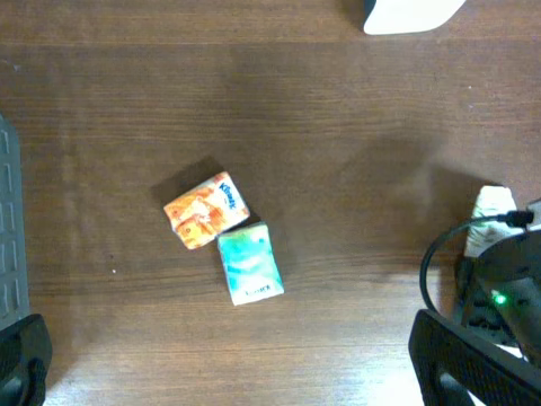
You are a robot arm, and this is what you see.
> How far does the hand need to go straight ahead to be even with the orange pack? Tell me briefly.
That'd be 26.3 centimeters.
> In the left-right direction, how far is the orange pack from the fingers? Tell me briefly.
Around 2.6 centimeters to the left.
